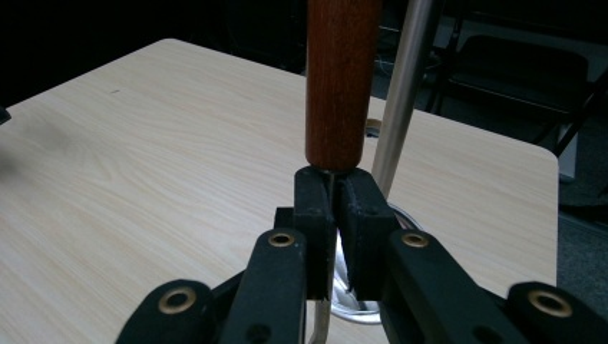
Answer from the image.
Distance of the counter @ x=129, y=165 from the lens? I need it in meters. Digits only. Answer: 0.425
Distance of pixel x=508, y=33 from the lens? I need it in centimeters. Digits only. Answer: 120.3
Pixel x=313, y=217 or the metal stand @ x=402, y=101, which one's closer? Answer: pixel x=313, y=217
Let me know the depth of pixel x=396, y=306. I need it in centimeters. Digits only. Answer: 7.2
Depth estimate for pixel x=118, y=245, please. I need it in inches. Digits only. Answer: 13.2
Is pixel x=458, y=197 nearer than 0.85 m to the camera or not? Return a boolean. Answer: True
